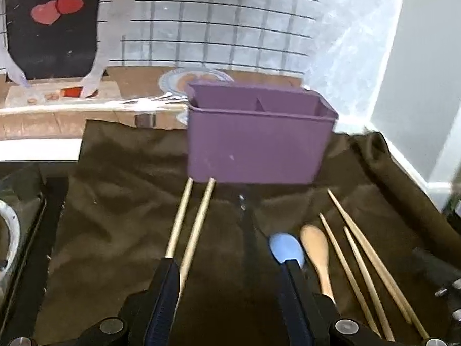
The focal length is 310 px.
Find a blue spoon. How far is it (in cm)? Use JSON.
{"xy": [286, 248], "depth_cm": 31.2}
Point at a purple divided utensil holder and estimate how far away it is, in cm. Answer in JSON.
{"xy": [246, 133], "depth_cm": 36.4}
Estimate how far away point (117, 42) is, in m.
0.40
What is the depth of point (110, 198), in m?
0.34
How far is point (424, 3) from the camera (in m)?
0.35
